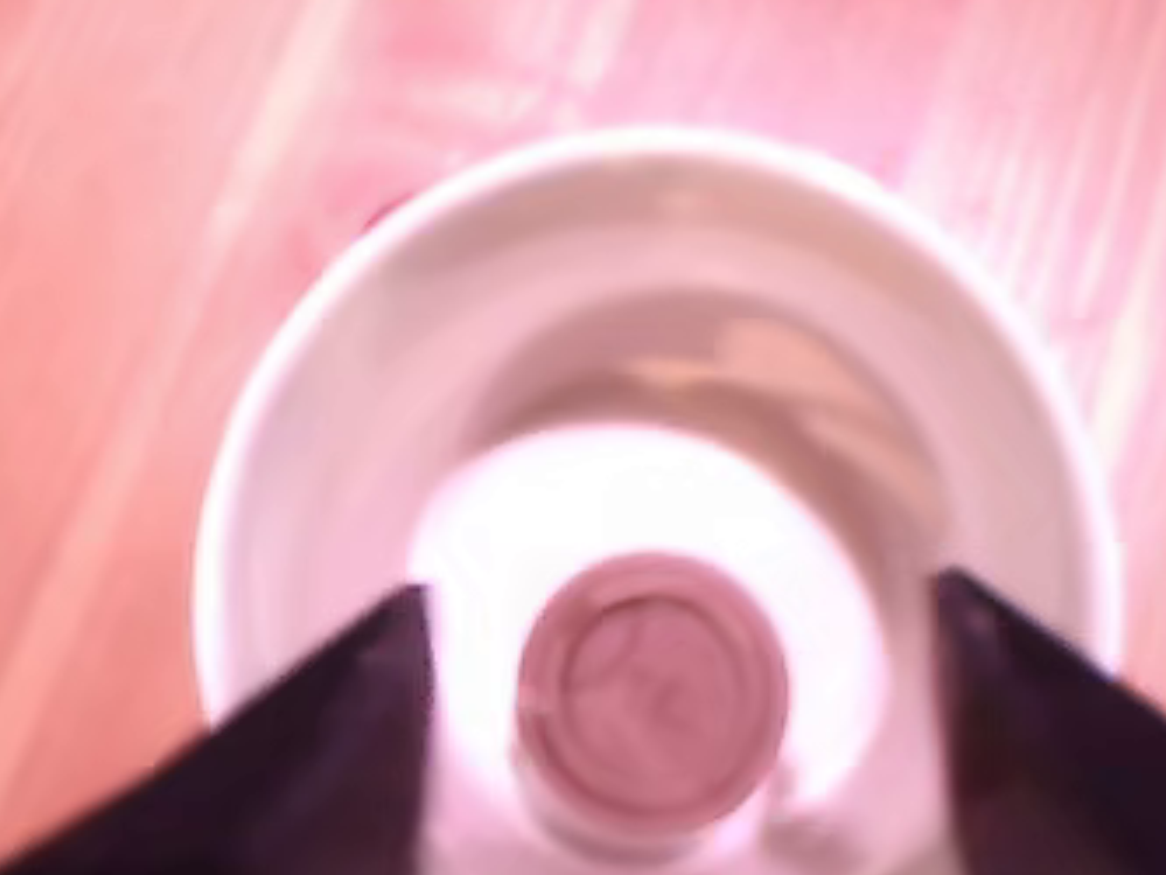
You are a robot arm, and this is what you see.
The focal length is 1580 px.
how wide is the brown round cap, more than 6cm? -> No.
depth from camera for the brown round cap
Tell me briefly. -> The depth is 20.3cm.
